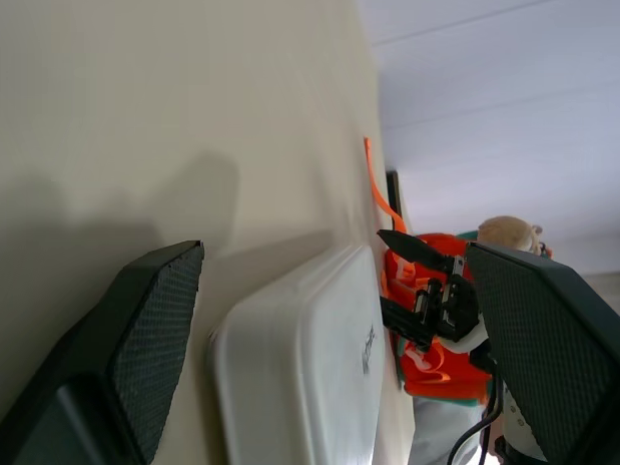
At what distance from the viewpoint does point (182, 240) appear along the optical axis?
107mm

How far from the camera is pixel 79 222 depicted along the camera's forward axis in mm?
78

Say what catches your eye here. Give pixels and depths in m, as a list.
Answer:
- box (308,380): 0.099 m

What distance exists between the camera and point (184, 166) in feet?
0.367

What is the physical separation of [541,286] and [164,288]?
0.226 feet

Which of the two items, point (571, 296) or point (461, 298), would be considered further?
point (461, 298)

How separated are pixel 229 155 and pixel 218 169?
0.011m

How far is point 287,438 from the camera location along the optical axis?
0.321 ft

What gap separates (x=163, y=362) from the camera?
2.96 inches

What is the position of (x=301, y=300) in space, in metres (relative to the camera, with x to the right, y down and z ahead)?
(-0.002, 0.019, 0.112)

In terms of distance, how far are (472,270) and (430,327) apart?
0.264 meters

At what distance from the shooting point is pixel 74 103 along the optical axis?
81 millimetres

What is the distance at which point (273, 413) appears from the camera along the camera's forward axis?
9.8 cm

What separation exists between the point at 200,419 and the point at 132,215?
0.184 feet

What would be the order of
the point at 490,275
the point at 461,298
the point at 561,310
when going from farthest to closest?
the point at 461,298 → the point at 490,275 → the point at 561,310

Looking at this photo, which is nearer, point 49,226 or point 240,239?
point 49,226

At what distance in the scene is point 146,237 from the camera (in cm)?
9.6

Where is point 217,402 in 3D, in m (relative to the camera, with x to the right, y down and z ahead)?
(-0.025, 0.046, 0.105)
